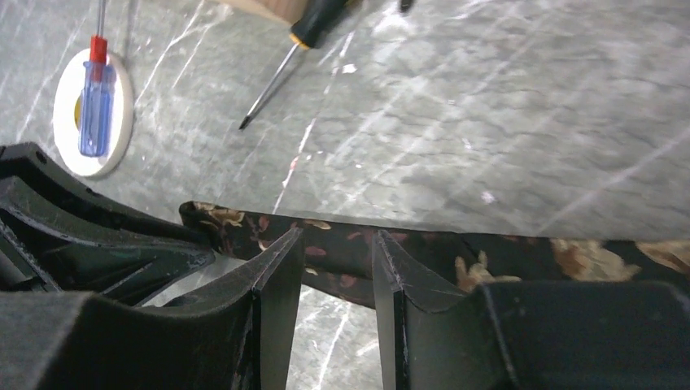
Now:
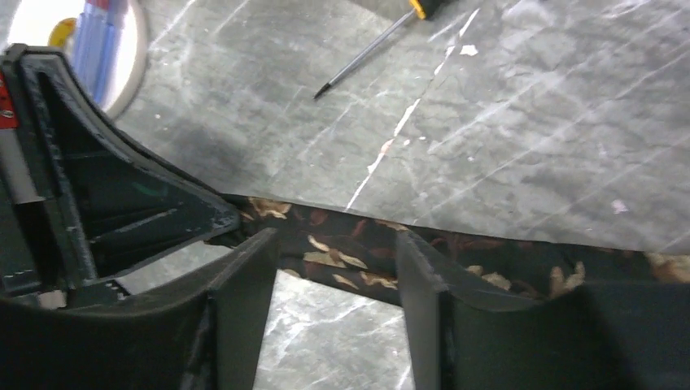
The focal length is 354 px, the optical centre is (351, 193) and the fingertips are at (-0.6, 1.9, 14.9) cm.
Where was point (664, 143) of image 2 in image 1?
[522, 130]
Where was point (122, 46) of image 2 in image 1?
[114, 107]
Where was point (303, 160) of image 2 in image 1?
[237, 182]
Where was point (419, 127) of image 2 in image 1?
[316, 142]
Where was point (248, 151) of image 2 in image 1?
[201, 178]
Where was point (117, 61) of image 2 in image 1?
[112, 119]
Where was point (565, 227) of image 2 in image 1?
[443, 221]
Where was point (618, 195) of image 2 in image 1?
[486, 186]
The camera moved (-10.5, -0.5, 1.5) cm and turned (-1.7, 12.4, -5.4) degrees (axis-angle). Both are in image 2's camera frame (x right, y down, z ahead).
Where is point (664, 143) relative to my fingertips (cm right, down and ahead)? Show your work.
In image 1: (522, 130)
Lens distortion: small
Corrected for the turn = (522, 130) rotated by (1.7, -12.4, 5.4) degrees = (441, 136)
Disparity in x = 441 - 664 = -223 px
Pixels from centre = 441 - 351 = 90 px
Depth = (focal length * move right - pixels from centre * move ahead) / disparity = (354 * (-10.5) - 90 * 1.5) / (-223) = (-3717 - 135) / (-223) = -3852 / (-223) = 17.3 cm
Right of the camera ~ 15.5 cm
Down from the camera ~ -2.5 cm
Offset = (right, down, depth) - fingertips = (15.5, -2.5, 17.3) - (-0.6, 1.9, 14.9) = (16.1, -4.4, 2.4) cm
Would closing now pinch that exact spot? no
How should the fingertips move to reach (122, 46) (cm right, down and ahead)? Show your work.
In image 1: (114, 107)
Lens distortion: small
Corrected for the turn = (114, 107) rotated by (1.7, -12.4, 5.4) degrees = (-9, 47)
Disparity in x = -9 - 122 = -131 px
Pixels from centre = -9 - 351 = -360 px
Depth = (focal length * move right - pixels from centre * move ahead) / disparity = (354 * (-10.5) - (-360) * 1.5) / (-131) = (-3717 - (-540)) / (-131) = -3177 / (-131) = 24.3 cm
Right of the camera ~ -15.9 cm
Down from the camera ~ -10.2 cm
Offset = (right, down, depth) - fingertips = (-15.9, -10.2, 24.3) - (-0.6, 1.9, 14.9) = (-15.3, -12.1, 9.4) cm
Would closing now pinch that exact spot? no
